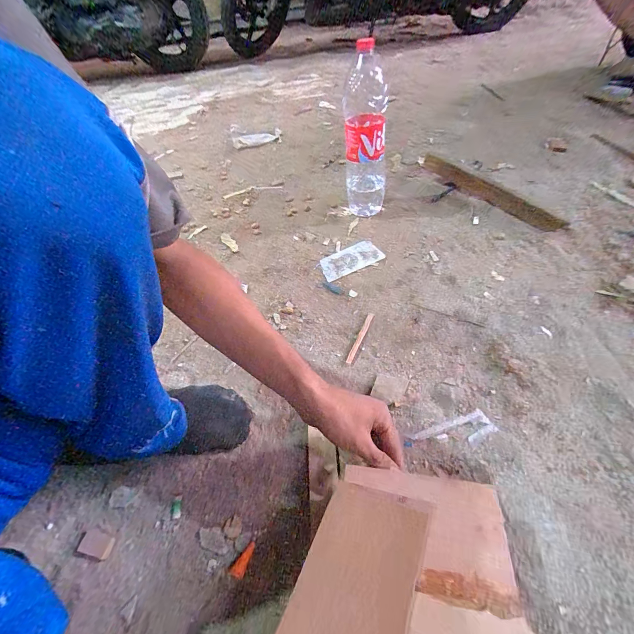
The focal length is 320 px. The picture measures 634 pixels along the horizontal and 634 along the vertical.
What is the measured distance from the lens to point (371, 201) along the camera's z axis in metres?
0.782

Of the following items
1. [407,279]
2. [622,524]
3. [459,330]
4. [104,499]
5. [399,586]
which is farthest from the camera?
[407,279]

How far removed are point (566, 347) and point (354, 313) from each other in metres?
0.333

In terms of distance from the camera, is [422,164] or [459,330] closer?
[459,330]

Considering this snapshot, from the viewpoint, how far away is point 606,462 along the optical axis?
390mm

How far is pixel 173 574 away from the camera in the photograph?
351 mm

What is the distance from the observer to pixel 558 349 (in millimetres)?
492

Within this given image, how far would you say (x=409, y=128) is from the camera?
1096 mm

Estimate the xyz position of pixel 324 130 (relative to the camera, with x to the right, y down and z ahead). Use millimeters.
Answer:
(31, -729, 1240)

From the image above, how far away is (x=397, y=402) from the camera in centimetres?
45.3

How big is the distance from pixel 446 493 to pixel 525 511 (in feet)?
0.452

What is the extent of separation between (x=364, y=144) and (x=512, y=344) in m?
0.473

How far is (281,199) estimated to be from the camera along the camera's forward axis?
86.8 cm

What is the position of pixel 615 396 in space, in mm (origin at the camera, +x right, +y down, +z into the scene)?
(406, 108, 432)

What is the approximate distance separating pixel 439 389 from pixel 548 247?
426mm

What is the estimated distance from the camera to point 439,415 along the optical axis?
1.462 feet

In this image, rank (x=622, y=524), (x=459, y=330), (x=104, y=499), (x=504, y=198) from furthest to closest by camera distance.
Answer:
1. (x=504, y=198)
2. (x=459, y=330)
3. (x=104, y=499)
4. (x=622, y=524)

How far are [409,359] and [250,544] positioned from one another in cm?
32.9

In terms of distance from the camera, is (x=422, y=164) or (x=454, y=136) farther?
(x=454, y=136)

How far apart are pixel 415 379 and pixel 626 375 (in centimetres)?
28.8

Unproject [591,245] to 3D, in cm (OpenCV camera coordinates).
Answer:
(56.9, -14.9, 65.9)

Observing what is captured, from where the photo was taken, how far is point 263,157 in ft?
3.624
